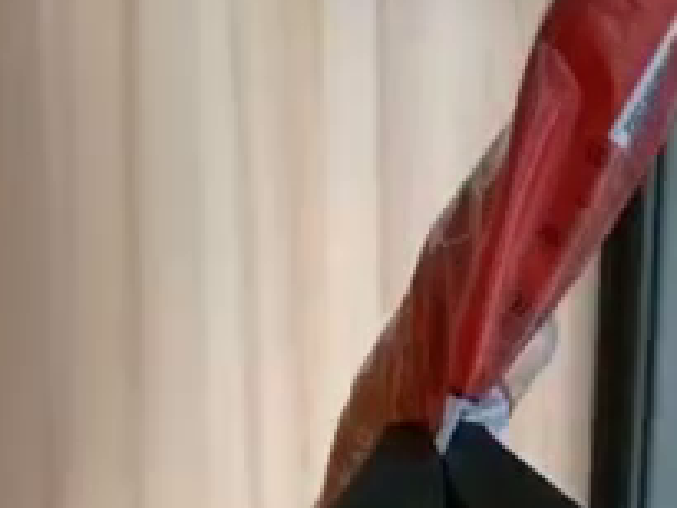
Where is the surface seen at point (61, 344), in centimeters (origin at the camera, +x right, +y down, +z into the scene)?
(-6.9, 2.3, 26.9)

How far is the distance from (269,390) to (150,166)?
0.08m

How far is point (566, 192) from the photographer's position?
11.2 centimetres

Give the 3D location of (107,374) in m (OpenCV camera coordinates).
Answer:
(-0.060, 0.031, 0.280)

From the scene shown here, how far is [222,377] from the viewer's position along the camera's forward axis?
309mm

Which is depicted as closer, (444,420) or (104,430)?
(444,420)

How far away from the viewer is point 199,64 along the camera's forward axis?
11.46 inches

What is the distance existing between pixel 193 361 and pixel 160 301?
21mm

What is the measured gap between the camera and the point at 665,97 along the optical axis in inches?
4.53

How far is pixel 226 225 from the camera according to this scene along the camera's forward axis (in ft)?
1.00

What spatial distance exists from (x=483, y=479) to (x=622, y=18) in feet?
0.17

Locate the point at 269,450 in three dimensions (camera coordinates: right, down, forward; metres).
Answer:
(-0.021, 0.060, 0.326)

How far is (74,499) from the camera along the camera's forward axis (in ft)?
0.91

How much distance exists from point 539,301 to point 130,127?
0.19 metres

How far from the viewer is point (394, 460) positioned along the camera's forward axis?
0.309 ft

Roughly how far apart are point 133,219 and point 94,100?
0.107 ft

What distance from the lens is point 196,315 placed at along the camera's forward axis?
0.30m

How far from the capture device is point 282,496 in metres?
0.33

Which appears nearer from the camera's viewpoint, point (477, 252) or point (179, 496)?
point (477, 252)

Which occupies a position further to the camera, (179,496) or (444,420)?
(179,496)
